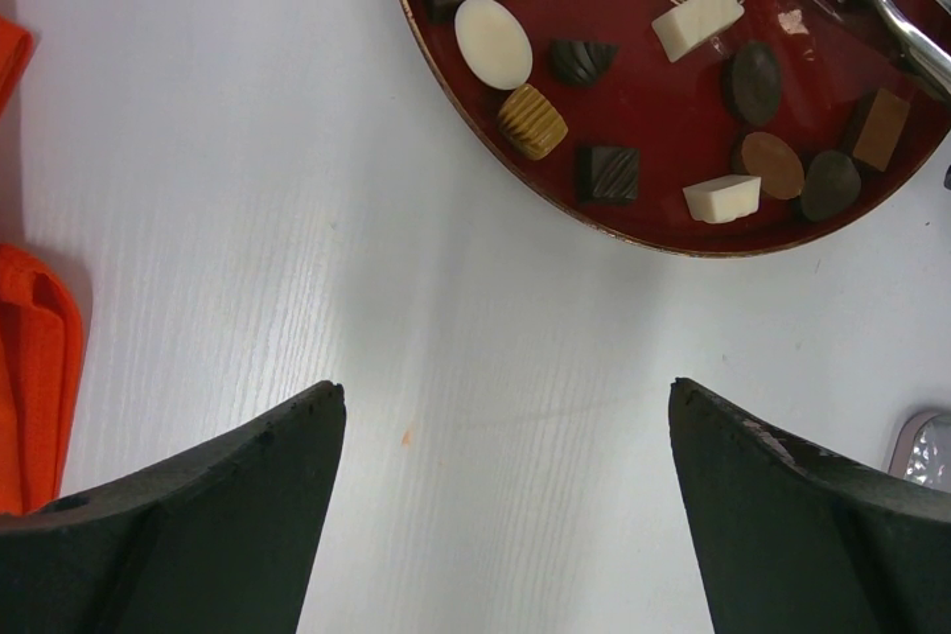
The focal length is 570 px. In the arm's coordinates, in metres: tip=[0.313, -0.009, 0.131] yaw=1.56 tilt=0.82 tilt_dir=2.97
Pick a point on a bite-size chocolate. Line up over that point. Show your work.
Bite-size chocolate: at (531, 119)
Going straight down, the gripper lands at: (461, 340)
Gap right in the picture ≈ 0.027 m
Gap up in the picture ≈ 0.094 m
Picture right, in the arm's axes = (cos(yaw), sin(yaw)) = (cos(1.56), sin(1.56)) = (0.011, 1.000)
Picture up, in the arm's axes = (-sin(yaw), cos(yaw)) = (-1.000, 0.011)
Move = gap right × picture right + gap up × picture up = 0.027 × (0.011, 1.000) + 0.094 × (-1.000, 0.011) = (-0.094, 0.028) m
Goal = tip + move = (0.313, -0.009) + (-0.094, 0.028) = (0.219, 0.019) m
Length of the move = √((-0.094)² + 0.028²) = 0.098 m
Lined up to begin with (within 0.02 m)? 0.098 ≥ 0.02, so no
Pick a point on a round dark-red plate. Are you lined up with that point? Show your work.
Round dark-red plate: at (663, 126)
Going straight down, the gripper lands at: (461, 340)
Gap right in the picture ≈ 0.097 m
Gap up in the picture ≈ 0.101 m
Picture right, in the arm's axes = (cos(yaw), sin(yaw)) = (cos(1.56), sin(1.56)) = (0.011, 1.000)
Picture up, in the arm's axes = (-sin(yaw), cos(yaw)) = (-1.000, 0.011)
Move = gap right × picture right + gap up × picture up = 0.097 × (0.011, 1.000) + 0.101 × (-1.000, 0.011) = (-0.100, 0.098) m
Goal = tip + move = (0.313, -0.009) + (-0.100, 0.098) = (0.213, 0.089) m
Length of the move = √((-0.100)² + 0.098²) = 0.140 m
Lined up (within 0.02 m)? 0.140 ≥ 0.02, so no
